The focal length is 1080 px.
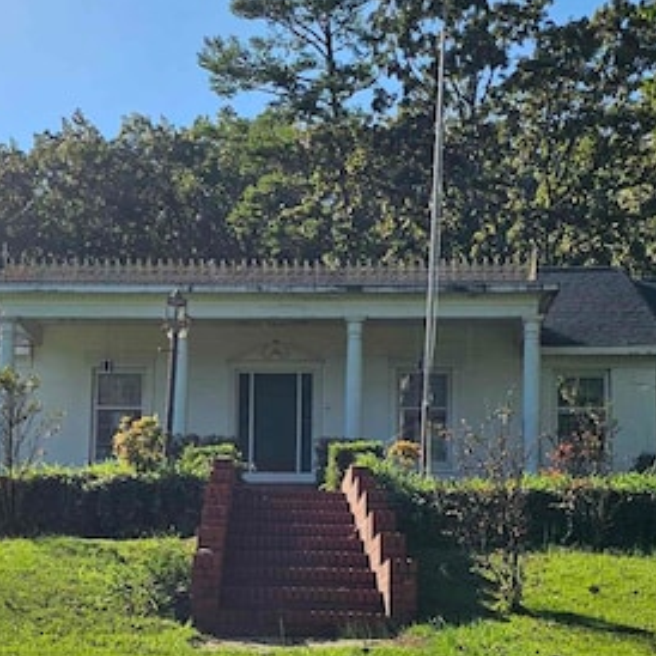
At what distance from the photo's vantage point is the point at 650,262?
3300 centimetres

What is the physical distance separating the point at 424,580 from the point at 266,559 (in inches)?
67.8

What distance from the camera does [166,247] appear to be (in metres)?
38.8

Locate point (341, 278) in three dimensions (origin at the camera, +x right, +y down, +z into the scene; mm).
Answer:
(217, -825, 19548)

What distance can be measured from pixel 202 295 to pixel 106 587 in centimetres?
941

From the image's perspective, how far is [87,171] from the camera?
3890cm

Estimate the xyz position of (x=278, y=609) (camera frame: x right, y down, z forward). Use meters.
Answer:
(-0.47, 2.72, 10.22)

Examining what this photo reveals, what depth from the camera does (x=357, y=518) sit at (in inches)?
505

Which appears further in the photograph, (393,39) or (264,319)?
(393,39)

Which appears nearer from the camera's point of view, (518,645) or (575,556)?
(518,645)

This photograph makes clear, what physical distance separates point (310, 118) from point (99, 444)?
72.5 ft

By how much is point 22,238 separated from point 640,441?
2534 cm

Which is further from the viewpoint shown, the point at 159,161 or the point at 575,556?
the point at 159,161

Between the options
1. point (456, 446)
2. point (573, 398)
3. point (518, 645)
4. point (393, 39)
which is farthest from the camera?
point (393, 39)

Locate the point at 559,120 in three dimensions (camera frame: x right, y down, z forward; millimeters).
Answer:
(7599, -6693, 37743)

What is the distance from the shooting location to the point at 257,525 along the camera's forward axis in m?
12.6

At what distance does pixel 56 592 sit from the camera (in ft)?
32.8

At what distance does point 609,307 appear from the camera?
21690mm

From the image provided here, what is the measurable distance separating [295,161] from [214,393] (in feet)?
63.1

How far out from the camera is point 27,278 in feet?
63.0

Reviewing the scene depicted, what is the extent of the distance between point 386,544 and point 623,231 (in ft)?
82.6

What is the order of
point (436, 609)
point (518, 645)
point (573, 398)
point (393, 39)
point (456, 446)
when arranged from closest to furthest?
point (518, 645), point (436, 609), point (456, 446), point (573, 398), point (393, 39)

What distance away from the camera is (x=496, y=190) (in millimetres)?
36637
